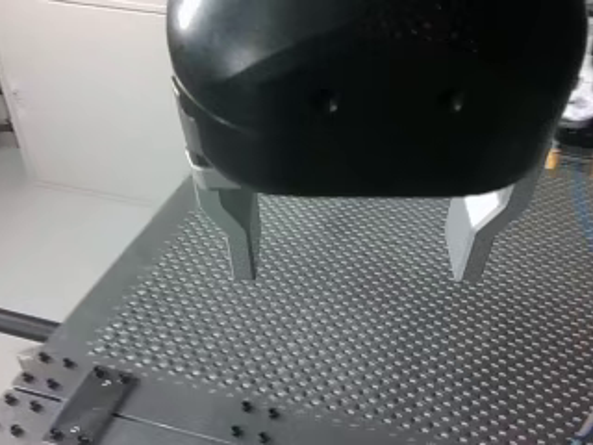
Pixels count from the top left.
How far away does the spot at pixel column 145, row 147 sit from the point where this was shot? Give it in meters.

Relative to the camera, the spot at pixel column 145, row 147 sits at a depth of 1.939 meters.

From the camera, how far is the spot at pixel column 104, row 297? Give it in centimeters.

Measured from the camera, the spot at pixel column 104, row 297 is 72.8 centimeters away.

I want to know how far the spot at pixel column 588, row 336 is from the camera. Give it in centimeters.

The spot at pixel column 588, row 336 appears at a camera distance of 69.7 centimeters.

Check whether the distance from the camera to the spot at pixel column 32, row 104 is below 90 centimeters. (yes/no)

No.

